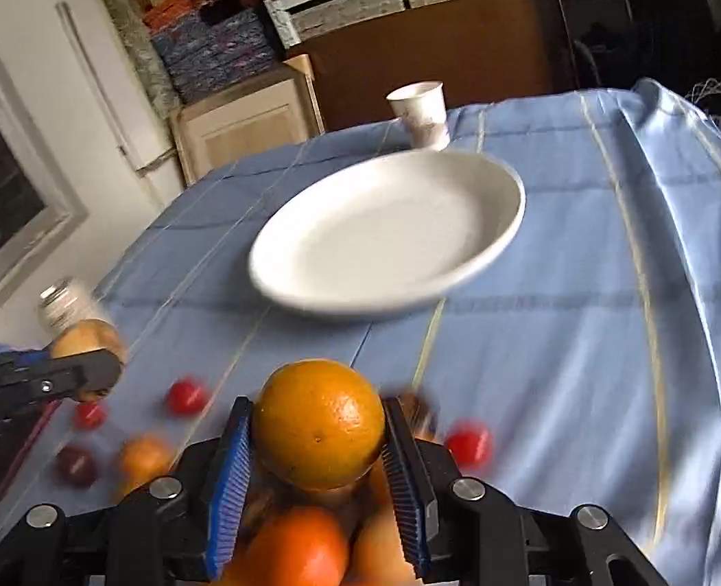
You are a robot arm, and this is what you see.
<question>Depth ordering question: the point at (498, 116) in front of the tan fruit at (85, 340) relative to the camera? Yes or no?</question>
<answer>no</answer>
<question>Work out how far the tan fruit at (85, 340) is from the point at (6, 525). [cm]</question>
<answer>28 centimeters</answer>
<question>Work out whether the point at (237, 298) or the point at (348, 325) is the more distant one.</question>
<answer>the point at (237, 298)</answer>
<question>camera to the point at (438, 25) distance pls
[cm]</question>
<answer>110 centimeters</answer>
